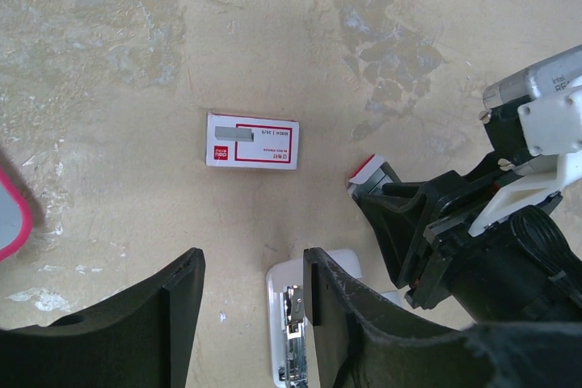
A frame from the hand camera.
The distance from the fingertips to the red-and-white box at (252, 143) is 126 mm.
